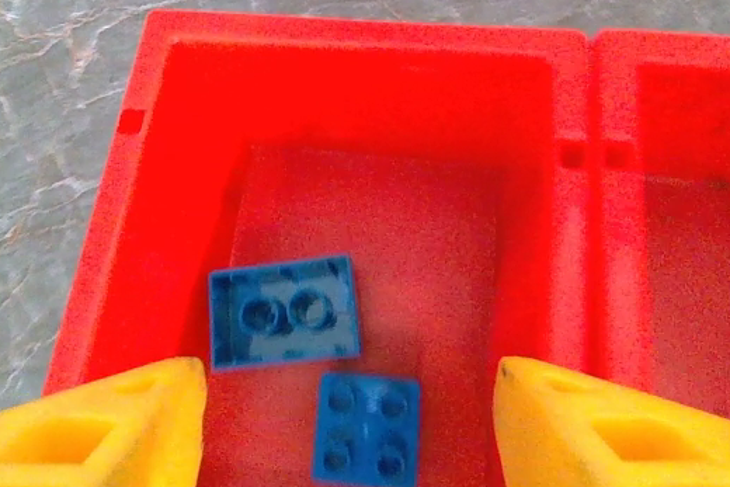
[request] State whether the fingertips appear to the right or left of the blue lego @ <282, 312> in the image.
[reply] right
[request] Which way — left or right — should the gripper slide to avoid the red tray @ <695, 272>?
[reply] left
